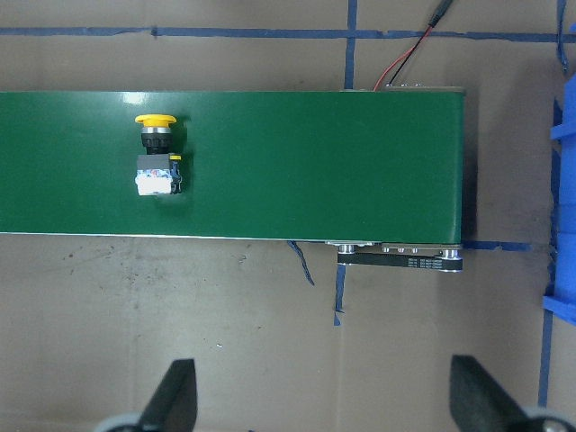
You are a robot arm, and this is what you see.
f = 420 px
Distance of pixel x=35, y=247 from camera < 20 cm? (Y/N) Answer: N.
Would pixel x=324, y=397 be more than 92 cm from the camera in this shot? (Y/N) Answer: N.
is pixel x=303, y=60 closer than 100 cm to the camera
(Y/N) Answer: Y.
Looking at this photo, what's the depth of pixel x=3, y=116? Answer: Roughly 43.9 cm.
